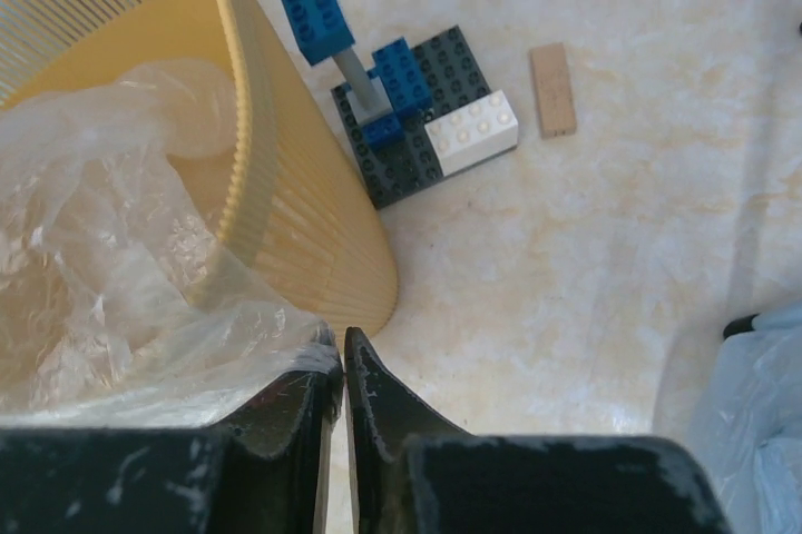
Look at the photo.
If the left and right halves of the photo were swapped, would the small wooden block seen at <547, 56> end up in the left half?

Yes

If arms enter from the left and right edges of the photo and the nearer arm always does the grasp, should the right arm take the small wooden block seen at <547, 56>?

Yes

